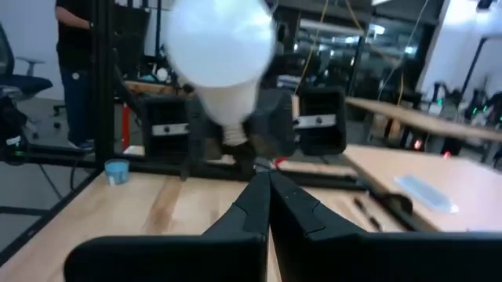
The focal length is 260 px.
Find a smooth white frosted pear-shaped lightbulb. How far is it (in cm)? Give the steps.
Pixel: (220, 30)
Endpoints: (171, 63), (269, 63)
Apparent span = 269 - 171 = 98 px
Actual span ~ 4.9 cm
Depth = focal length * actual span / apparent span = 260 * 4.9 / 98 = 13.0 cm
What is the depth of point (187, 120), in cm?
24.4
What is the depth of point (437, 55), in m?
4.258
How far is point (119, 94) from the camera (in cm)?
57.9
